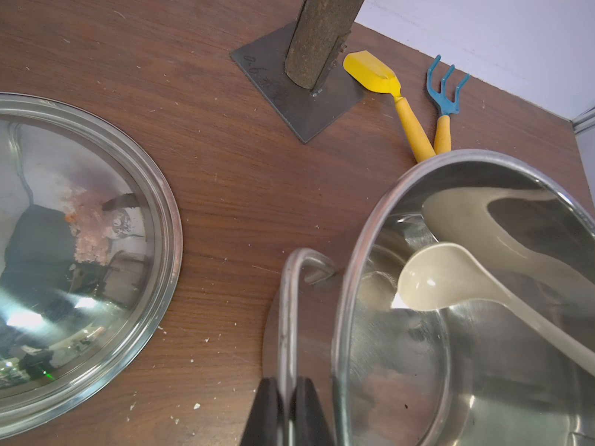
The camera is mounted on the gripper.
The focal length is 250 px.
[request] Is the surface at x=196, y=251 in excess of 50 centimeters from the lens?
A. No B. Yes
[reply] A
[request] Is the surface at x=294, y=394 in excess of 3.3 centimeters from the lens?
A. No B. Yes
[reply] B
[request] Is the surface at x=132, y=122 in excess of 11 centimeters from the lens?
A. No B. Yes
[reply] B
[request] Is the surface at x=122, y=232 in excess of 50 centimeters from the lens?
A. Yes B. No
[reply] B
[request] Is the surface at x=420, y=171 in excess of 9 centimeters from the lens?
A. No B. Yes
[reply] B
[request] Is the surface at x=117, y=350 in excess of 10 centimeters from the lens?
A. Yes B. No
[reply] A
